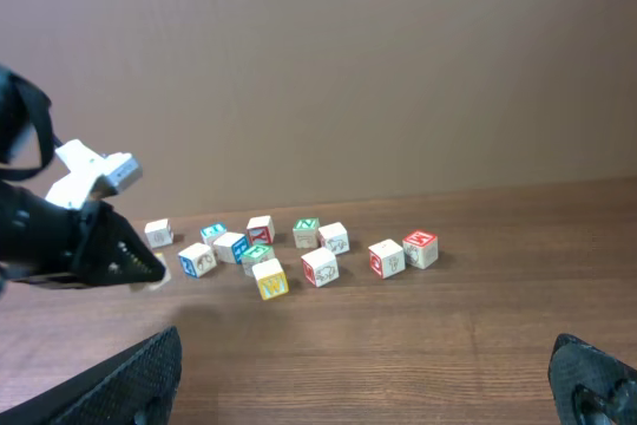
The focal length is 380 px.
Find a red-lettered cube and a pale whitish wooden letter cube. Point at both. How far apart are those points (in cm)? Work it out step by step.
Red-lettered cube: pixel (420, 242), depth ~ 44.1 cm
Pale whitish wooden letter cube: pixel (386, 252), depth ~ 43.0 cm
Difference across the image ~ 4.1 cm
Depth difference = 44.1 - 43.0 = 1.1 cm
Total distance = sqrt(difference across the image**2 + depth difference**2) = sqrt(4.1**2 + 1.1**2) = 4.2 cm
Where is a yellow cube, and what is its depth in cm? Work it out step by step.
Location: (268, 270)
Opposite edges: (264, 261), (276, 296)
Apparent span = sqrt((276 - 264)**2 + (296 - 261)**2) = 37 px
True span ~ 4.1 cm
Depth = focal length * true span / apparent span = 380 * 4.1 / 37 = 42.1 cm
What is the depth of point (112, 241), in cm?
32.4
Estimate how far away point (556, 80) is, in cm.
54.3
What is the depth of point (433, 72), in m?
0.55
